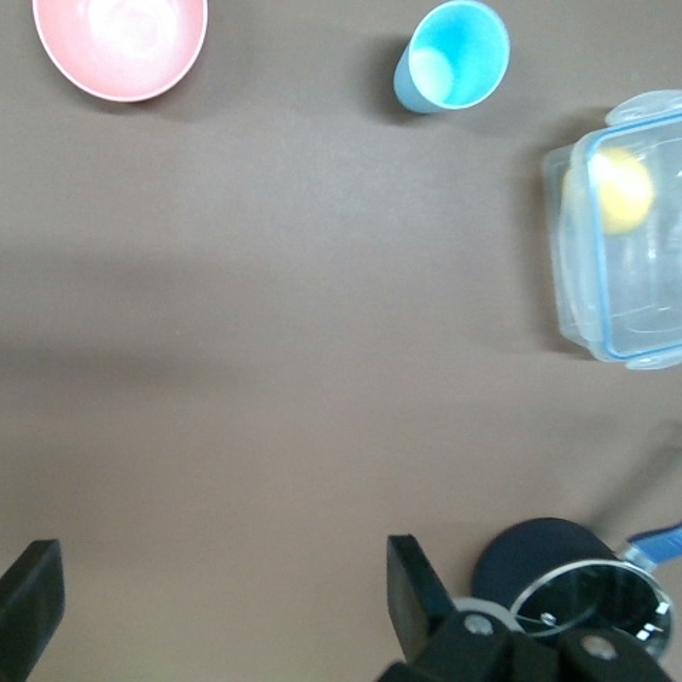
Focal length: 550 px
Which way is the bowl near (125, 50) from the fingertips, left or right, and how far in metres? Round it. Maybe 0.10 meters to the left.
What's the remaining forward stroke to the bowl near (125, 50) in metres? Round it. The bowl near (125, 50) is 0.34 meters ahead.
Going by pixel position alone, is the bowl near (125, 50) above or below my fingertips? In the shot, the bowl near (125, 50) is above the fingertips.
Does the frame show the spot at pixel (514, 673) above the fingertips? No.
